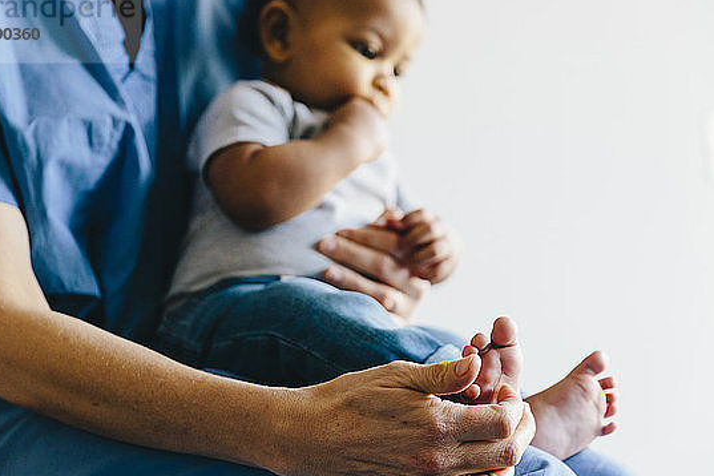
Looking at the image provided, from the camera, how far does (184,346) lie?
95 cm

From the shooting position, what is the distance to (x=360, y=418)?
2.14 ft

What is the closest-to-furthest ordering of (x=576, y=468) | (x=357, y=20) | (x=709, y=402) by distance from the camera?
1. (x=576, y=468)
2. (x=357, y=20)
3. (x=709, y=402)

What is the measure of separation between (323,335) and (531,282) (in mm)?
793

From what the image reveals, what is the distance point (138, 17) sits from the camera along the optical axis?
1.02m

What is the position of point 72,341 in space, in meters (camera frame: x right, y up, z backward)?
(-0.22, -0.08, -0.71)

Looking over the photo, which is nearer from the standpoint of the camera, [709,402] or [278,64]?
[278,64]

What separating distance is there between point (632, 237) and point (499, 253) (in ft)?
0.79

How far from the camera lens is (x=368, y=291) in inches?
40.9

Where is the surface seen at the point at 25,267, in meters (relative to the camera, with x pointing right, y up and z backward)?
(-0.29, -0.03, -0.78)

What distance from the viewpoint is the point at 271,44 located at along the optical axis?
1.16m

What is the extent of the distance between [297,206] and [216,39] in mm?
291

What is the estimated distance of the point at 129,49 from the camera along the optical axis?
3.27 ft

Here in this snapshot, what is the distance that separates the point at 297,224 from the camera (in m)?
1.02

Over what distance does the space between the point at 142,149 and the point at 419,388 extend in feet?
1.49

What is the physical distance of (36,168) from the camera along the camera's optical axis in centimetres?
84

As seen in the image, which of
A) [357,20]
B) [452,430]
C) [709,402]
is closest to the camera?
[452,430]

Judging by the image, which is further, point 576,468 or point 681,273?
point 681,273

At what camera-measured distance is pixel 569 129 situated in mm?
1611

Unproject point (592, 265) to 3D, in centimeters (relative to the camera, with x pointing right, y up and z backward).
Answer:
(40, -5, -156)

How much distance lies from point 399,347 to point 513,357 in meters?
0.10

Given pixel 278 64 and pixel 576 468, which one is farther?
pixel 278 64

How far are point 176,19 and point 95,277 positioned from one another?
0.36 metres
